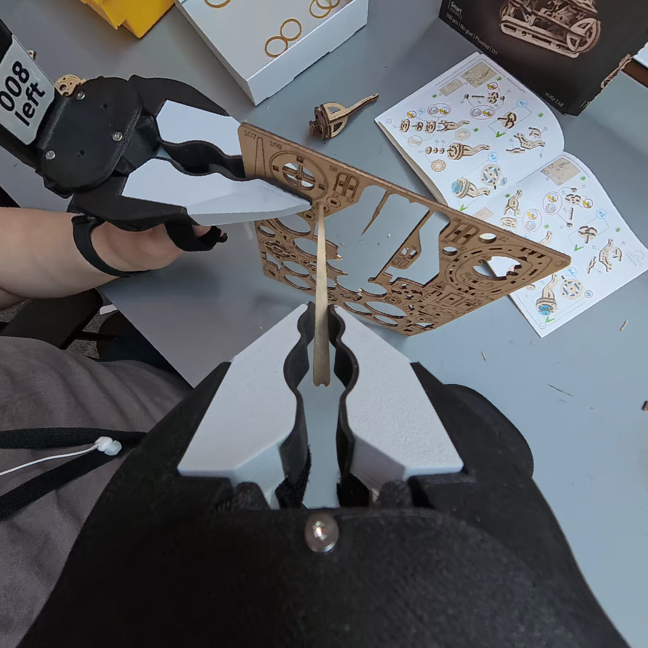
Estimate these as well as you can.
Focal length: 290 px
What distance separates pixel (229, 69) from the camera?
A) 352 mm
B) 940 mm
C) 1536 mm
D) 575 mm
A) 352 mm
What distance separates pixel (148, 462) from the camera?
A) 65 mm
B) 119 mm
A) 65 mm
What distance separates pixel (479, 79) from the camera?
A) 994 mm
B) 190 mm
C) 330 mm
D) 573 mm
C) 330 mm
